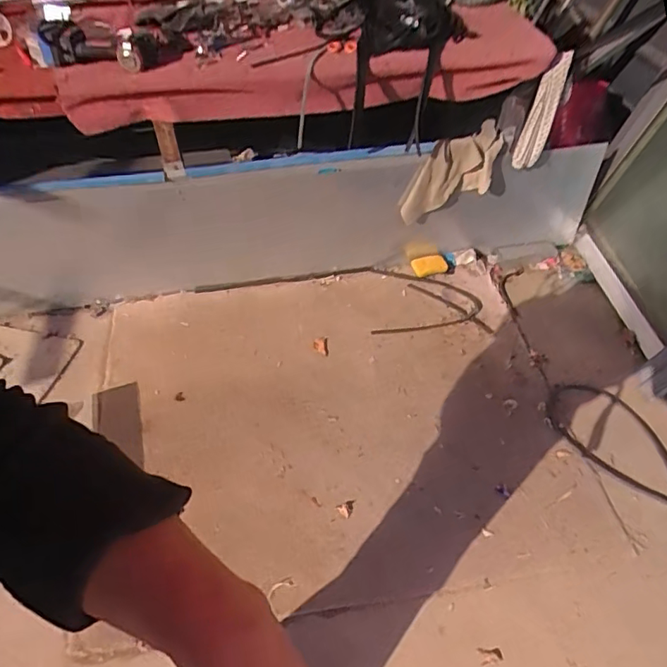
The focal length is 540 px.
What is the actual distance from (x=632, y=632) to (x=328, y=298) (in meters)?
1.122

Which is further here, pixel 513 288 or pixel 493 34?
pixel 513 288

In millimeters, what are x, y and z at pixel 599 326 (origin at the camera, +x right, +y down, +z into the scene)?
(785, -22, 1585)

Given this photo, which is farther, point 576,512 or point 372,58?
point 576,512

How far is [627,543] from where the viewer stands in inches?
47.74

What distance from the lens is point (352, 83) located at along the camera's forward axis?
3.938 feet

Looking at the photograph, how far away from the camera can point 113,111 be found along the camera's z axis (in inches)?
49.06

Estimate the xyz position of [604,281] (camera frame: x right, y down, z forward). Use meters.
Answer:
(0.846, -0.162, 1.679)

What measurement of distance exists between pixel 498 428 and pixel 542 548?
304 millimetres

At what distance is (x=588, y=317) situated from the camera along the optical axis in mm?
1609

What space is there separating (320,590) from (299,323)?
73.8cm

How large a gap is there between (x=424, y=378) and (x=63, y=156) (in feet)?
4.064

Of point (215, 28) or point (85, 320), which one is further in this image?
point (85, 320)

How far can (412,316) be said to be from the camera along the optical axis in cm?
161.5

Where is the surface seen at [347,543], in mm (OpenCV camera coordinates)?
(33, 481, 1230)

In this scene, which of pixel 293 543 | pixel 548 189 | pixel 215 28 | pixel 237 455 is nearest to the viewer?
pixel 215 28

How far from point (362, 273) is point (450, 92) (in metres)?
0.626

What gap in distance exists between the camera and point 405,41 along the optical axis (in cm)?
113.5

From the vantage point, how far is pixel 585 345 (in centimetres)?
155.0

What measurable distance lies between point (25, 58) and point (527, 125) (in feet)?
4.606

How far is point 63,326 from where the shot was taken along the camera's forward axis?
167.9 cm

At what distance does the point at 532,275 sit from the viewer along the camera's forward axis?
1716 millimetres

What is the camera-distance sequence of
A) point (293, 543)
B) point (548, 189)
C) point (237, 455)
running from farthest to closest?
point (548, 189)
point (237, 455)
point (293, 543)
